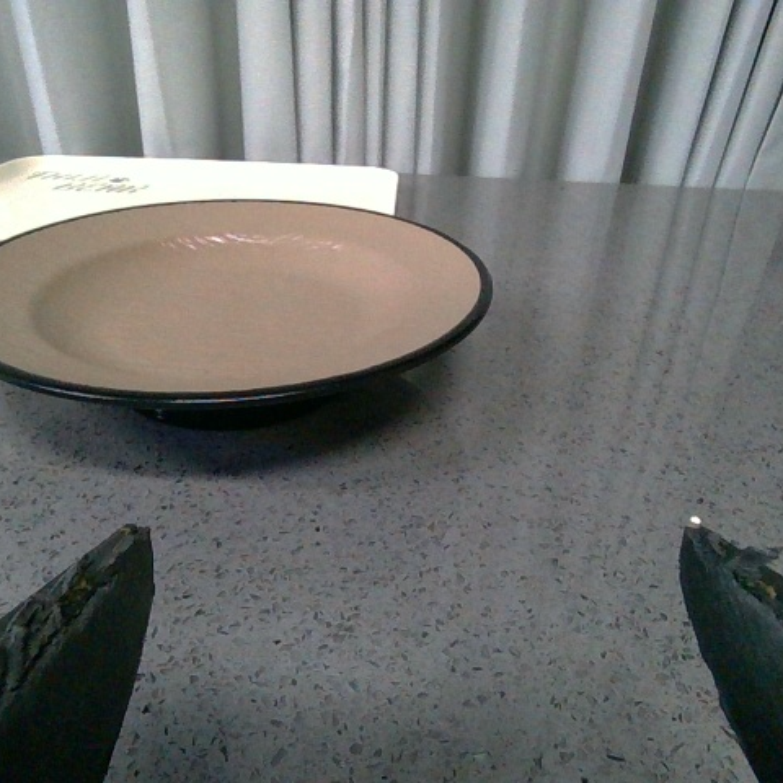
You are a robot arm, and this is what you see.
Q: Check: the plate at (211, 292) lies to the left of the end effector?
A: yes
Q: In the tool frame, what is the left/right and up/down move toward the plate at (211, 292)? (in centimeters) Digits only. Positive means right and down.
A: -7.8, 4.7
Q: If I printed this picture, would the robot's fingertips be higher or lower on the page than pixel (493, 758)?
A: higher
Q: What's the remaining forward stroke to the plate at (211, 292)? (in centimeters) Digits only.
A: 23.4
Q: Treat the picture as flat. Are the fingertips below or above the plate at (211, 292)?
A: below
